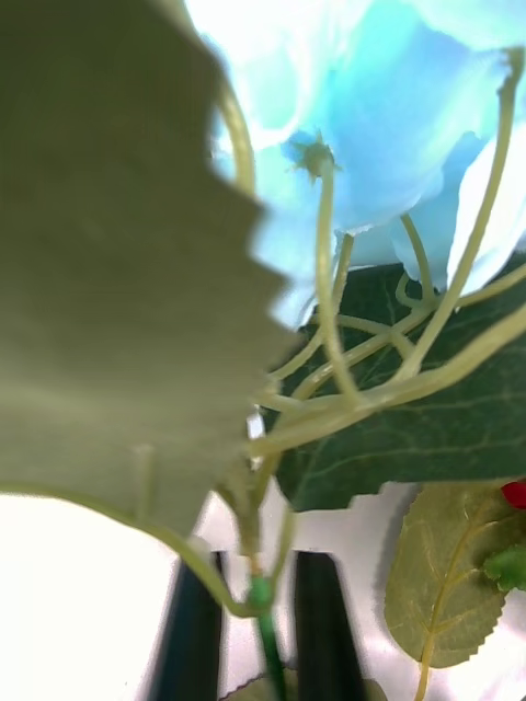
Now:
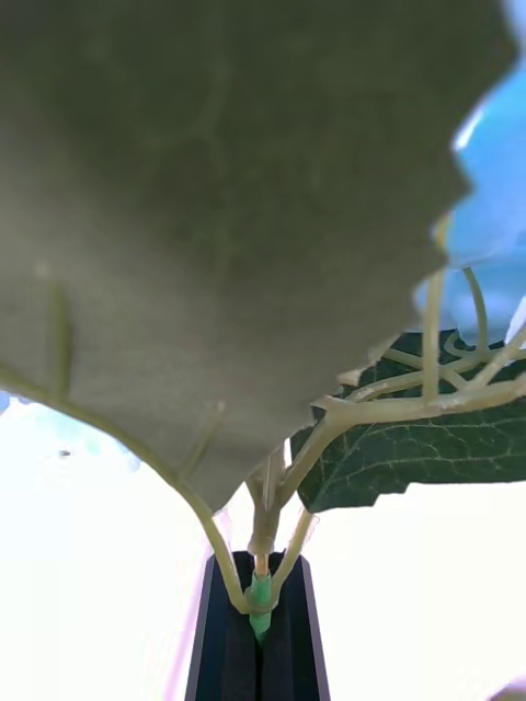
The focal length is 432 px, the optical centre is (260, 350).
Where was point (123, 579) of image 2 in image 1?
out of view
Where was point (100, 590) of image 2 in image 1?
out of view
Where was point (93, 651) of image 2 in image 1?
out of view
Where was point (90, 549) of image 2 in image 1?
out of view
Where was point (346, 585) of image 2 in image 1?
out of view
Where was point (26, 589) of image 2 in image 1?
out of view
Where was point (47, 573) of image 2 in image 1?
out of view
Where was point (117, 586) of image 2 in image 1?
out of view
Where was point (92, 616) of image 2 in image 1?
out of view
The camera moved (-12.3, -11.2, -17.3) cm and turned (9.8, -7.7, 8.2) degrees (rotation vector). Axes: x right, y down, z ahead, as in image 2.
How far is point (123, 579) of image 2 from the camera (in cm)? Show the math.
Same point in image 1: out of view, so can't triangulate
Estimated depth ≈ 31.5 cm
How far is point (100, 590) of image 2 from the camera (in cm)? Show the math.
Same point in image 1: out of view, so can't triangulate
Estimated depth ≈ 31.6 cm
